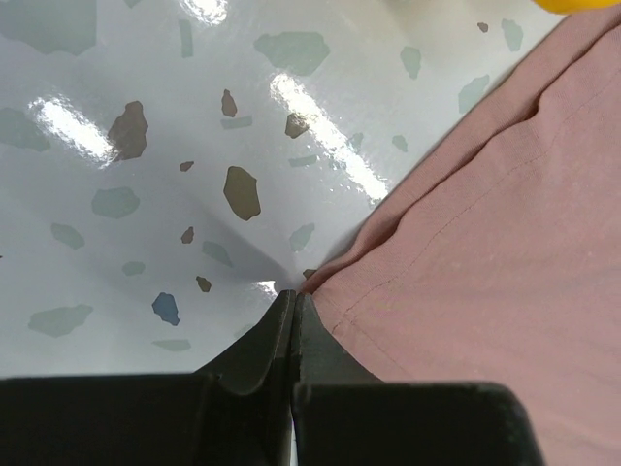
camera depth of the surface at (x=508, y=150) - 16.0 centimeters
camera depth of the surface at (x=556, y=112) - 15.8 centimeters
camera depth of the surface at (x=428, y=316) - 17.9 centimeters
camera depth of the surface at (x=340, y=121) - 14.1 centimeters
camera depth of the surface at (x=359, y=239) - 16.0 centimeters
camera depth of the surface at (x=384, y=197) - 15.9 centimeters
